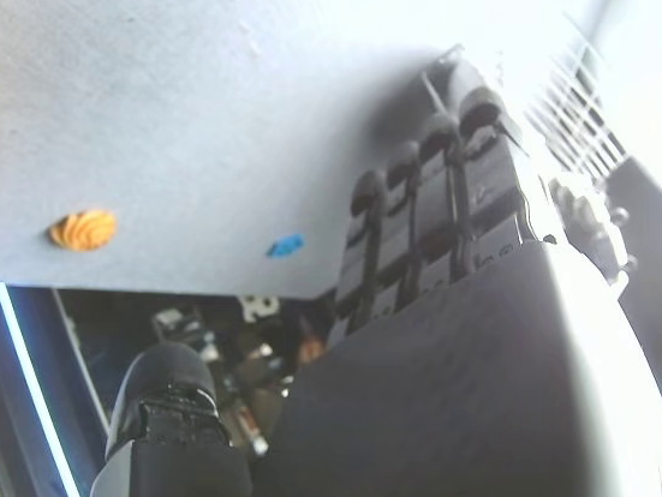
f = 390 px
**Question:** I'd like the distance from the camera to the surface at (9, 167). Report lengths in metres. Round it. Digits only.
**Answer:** 0.24

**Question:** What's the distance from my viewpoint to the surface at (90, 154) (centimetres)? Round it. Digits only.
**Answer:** 27

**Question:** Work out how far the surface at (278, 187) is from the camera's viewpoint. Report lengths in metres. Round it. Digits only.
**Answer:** 0.42

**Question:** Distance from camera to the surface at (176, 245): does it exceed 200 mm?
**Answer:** Yep.

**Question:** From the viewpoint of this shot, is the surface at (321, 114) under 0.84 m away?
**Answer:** Yep.

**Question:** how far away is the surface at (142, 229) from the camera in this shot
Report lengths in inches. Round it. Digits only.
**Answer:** 14

